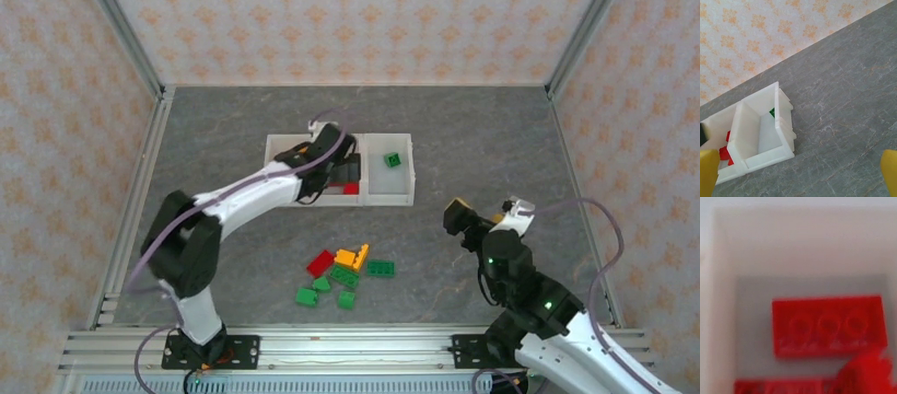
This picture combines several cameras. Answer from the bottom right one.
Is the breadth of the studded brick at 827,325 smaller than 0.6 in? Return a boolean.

false

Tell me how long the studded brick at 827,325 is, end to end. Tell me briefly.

I make the studded brick at 827,325 about 2.5 in.

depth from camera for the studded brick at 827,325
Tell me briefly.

Roughly 7.6 in.

